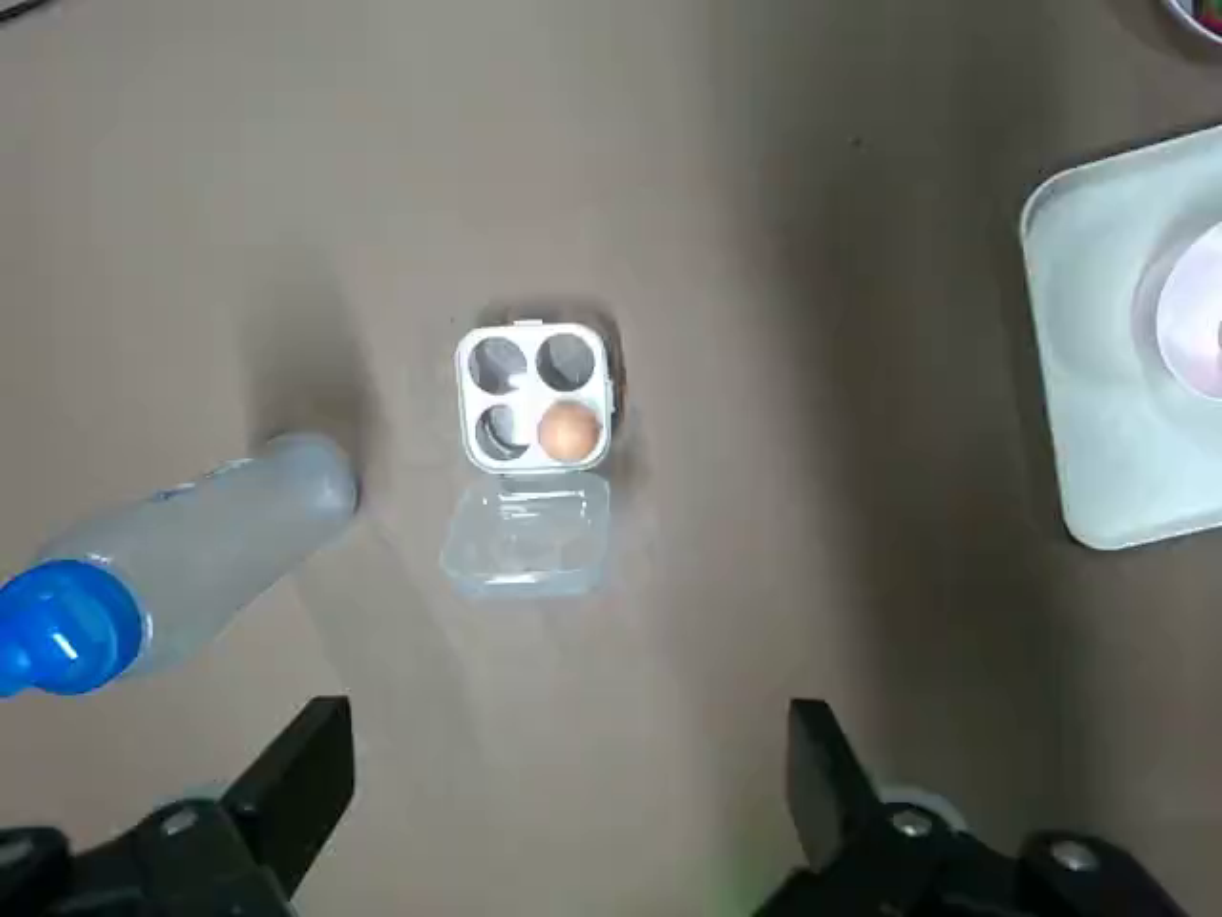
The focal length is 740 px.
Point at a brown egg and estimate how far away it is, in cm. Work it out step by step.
Location: (569, 428)
Edges: (539, 431), (600, 431)
Apparent size = 600 − 539 = 61 px
Physical size ≈ 4.1 cm
Depth = focal length × physical size ÷ apparent size = 740 × 4.1 ÷ 61 = 49.7 cm
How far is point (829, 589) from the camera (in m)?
0.561
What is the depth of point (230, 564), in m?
0.412
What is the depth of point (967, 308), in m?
0.508
